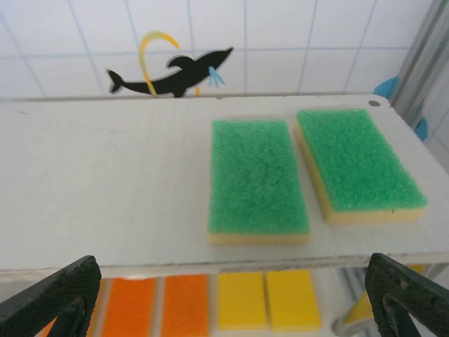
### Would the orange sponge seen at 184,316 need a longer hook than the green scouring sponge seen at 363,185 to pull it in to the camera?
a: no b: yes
b: yes

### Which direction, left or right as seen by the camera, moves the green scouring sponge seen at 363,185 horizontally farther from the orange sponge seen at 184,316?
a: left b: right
b: right

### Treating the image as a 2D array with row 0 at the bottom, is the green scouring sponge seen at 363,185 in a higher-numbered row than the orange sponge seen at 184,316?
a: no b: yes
b: yes

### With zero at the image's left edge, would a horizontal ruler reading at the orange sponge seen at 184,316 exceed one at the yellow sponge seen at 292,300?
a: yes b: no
b: no

